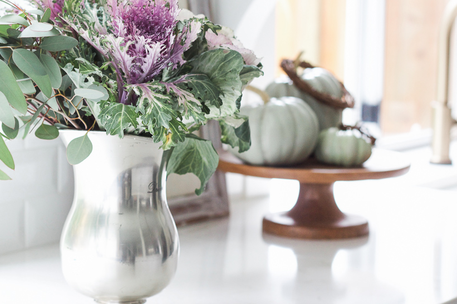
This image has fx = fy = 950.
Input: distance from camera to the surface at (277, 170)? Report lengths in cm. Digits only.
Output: 142
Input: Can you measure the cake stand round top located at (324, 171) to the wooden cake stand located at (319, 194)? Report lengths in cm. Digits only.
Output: 10
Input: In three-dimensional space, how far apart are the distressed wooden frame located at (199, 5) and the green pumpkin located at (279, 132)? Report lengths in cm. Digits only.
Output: 28
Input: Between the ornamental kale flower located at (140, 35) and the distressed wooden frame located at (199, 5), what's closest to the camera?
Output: ornamental kale flower
